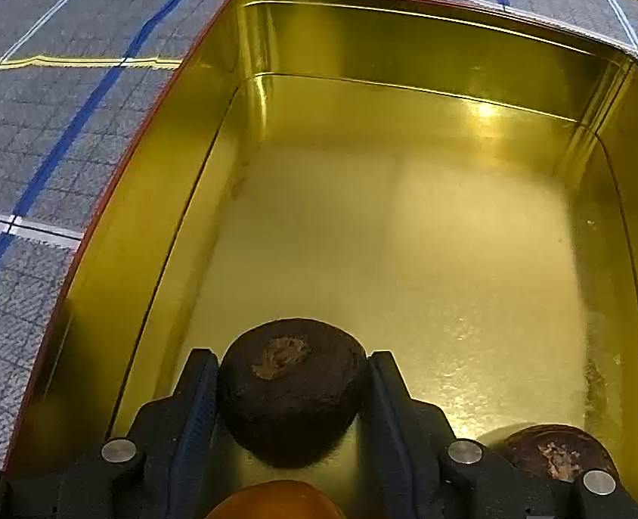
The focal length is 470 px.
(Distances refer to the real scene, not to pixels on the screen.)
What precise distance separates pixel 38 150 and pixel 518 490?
0.223 meters

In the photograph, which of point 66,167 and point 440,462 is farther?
point 66,167

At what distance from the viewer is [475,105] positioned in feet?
0.640

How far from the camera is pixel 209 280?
0.501 feet

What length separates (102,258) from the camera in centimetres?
10.9

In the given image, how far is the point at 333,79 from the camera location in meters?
0.199

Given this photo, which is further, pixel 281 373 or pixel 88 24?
pixel 88 24

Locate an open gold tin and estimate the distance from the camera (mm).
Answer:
(438, 54), 179 mm

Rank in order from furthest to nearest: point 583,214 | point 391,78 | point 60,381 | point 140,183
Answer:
point 391,78, point 583,214, point 140,183, point 60,381

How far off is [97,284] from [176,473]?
2.27 inches

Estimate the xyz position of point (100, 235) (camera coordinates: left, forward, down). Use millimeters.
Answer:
(54, 107, -6)

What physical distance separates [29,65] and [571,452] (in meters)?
0.318

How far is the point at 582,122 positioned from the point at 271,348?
0.178m

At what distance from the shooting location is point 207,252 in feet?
0.517

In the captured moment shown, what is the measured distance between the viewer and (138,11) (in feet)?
0.807

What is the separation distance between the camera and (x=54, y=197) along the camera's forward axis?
17.2cm

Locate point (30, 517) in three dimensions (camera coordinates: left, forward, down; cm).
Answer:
(4.7, 5.8, 4.4)

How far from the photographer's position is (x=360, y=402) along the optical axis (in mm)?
111
